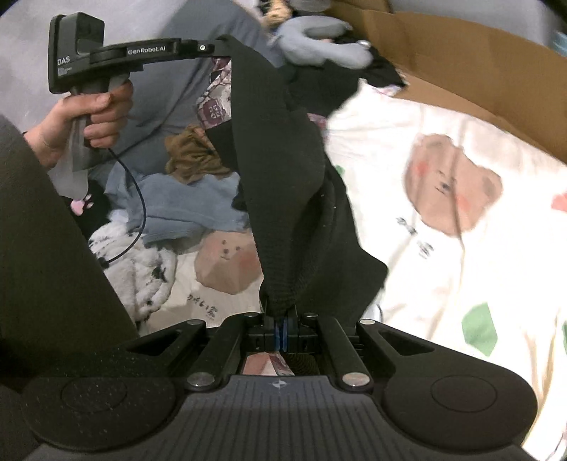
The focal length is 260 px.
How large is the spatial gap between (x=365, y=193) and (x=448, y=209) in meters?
0.16

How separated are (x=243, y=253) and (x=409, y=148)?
1.313 ft

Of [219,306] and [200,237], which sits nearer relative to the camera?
[219,306]

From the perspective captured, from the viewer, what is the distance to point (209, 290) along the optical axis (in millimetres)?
525

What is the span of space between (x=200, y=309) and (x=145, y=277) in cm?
16.5

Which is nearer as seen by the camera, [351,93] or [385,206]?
[385,206]

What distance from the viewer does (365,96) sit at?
1.898 ft

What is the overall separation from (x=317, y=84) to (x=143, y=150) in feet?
1.75

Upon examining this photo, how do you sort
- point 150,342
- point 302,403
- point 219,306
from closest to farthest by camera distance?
point 302,403, point 150,342, point 219,306

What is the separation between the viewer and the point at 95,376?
4.6 centimetres

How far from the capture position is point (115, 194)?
67.8 cm

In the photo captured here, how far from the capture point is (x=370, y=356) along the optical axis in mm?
73

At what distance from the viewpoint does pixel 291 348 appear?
93 mm

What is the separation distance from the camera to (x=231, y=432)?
3.9 centimetres

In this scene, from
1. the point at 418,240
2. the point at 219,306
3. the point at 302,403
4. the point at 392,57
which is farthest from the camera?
the point at 392,57

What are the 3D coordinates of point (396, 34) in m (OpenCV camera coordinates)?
(0.314, -0.561, 0.500)

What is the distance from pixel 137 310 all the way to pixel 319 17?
0.92m

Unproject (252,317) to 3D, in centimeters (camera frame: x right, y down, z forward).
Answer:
(-1.1, 3.0, 10.0)

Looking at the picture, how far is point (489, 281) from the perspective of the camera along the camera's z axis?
0.28 metres

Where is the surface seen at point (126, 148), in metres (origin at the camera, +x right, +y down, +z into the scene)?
(-0.484, -0.286, 0.679)

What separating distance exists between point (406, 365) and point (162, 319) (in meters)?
0.58

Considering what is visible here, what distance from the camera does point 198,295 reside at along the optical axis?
1.745 feet

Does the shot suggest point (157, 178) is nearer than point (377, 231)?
No
